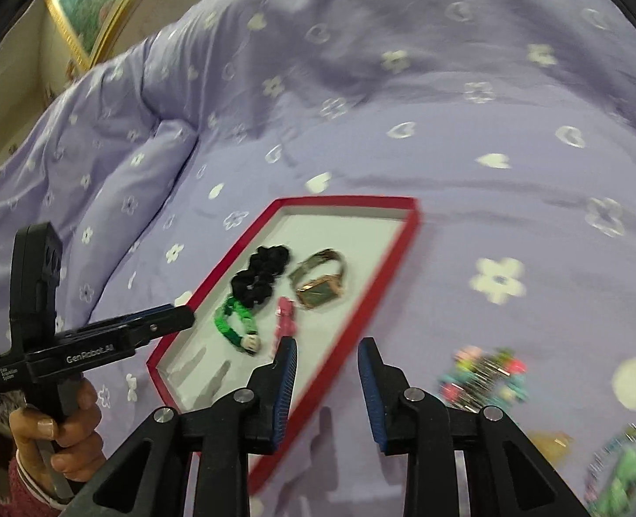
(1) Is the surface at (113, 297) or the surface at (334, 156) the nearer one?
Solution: The surface at (334, 156)
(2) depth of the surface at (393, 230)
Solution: Approx. 26.2 cm
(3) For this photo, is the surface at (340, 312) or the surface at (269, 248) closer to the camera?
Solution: The surface at (340, 312)
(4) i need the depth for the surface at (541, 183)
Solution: Approx. 19.6 cm
